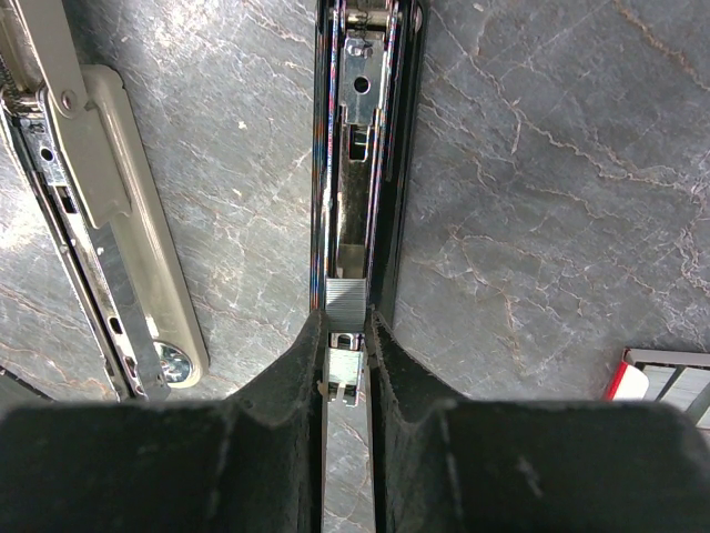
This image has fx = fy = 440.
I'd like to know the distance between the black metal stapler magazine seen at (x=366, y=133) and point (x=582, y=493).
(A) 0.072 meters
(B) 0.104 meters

B

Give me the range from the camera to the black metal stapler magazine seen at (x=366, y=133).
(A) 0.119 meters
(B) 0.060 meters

A

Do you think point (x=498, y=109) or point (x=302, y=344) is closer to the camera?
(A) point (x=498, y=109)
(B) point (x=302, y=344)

B

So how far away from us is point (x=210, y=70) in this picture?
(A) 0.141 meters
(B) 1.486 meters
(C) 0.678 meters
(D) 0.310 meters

A

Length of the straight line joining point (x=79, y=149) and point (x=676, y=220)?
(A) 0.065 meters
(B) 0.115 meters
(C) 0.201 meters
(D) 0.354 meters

C

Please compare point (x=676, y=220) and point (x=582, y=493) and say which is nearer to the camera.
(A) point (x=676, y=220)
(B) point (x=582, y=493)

B

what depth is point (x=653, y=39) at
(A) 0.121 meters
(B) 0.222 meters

A

